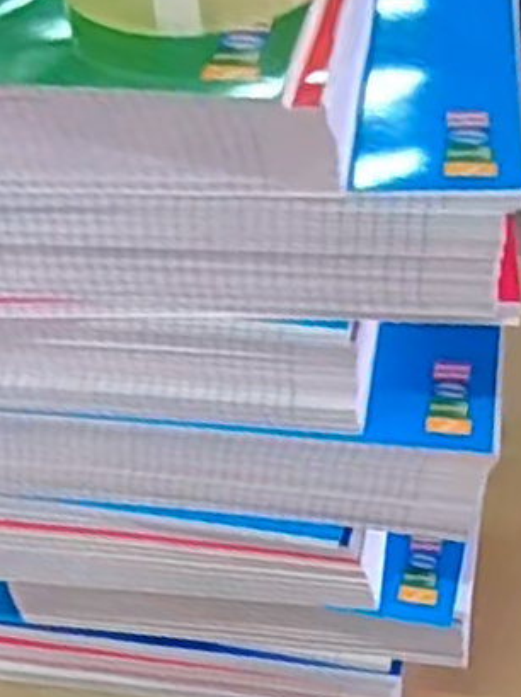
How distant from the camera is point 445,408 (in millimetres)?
504

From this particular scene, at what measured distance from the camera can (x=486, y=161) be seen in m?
0.437

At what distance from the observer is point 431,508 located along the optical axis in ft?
1.662

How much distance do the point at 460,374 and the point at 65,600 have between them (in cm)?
26.4

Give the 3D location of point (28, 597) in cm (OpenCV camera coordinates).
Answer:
(-13.1, 14.0, 63.7)

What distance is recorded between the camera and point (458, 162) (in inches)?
17.21

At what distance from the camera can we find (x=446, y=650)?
0.595 meters

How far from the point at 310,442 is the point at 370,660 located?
0.169 meters

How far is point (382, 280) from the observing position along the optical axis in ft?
1.478

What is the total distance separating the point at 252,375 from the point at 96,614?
216 millimetres

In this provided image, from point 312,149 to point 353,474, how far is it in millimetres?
164

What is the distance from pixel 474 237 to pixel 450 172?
28mm

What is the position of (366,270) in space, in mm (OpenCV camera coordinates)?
(41, -30, 450)

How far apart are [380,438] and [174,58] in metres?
0.184

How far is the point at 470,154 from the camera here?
440 millimetres

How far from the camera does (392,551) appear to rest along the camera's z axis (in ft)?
1.948

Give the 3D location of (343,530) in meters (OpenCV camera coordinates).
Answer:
(0.039, 0.086, 0.534)

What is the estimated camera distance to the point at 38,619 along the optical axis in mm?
653
